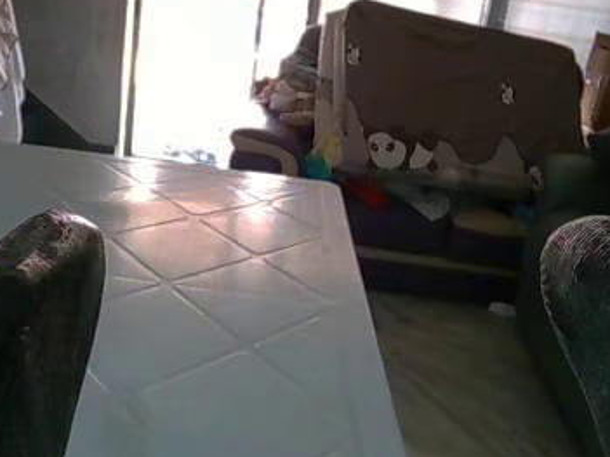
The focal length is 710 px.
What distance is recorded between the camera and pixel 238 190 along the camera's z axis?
2.613 feet

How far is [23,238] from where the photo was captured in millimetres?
89

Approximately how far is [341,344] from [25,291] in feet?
1.381

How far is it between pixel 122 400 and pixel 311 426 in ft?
0.341

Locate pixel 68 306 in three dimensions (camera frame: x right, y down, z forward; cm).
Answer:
(-2.8, 0.9, 8.3)

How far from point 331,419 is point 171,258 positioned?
233mm

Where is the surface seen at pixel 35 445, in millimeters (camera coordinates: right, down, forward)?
(-29, 23, 74)

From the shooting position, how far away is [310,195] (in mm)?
822

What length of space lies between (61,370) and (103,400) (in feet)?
1.046

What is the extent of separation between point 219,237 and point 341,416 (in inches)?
10.90

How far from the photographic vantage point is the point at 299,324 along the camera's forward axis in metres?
0.501

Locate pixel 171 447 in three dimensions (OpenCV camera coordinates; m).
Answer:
(-0.067, 0.108, 0.352)

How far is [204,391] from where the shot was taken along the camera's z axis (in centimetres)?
40.2

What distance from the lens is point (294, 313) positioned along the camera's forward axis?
0.515 metres

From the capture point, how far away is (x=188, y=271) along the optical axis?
556 mm

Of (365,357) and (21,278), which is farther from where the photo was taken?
(365,357)

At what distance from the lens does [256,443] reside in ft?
1.203

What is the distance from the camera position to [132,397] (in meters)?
0.386
